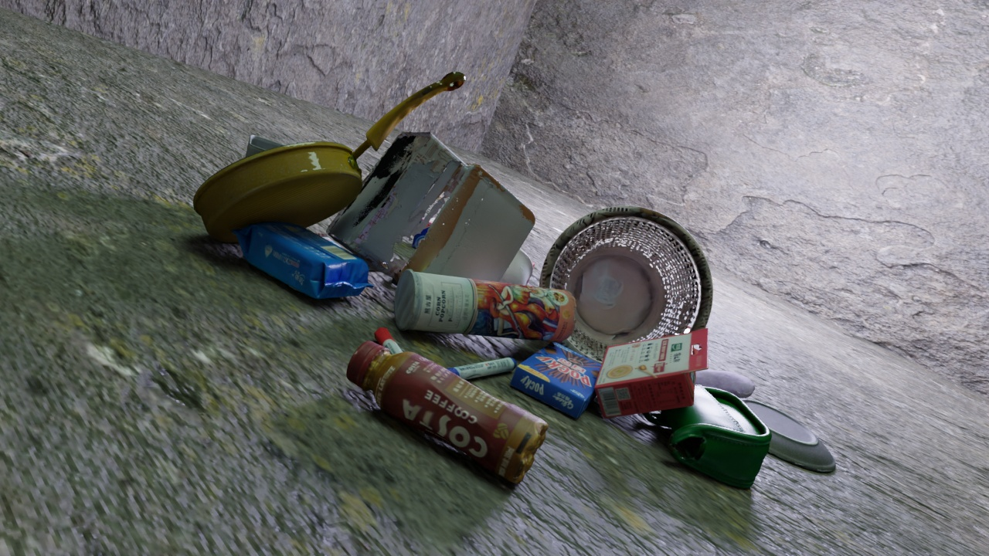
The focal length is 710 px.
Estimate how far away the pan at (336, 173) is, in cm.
85.3
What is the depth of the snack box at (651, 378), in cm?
82.0
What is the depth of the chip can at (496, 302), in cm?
85.7
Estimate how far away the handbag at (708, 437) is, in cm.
79.9
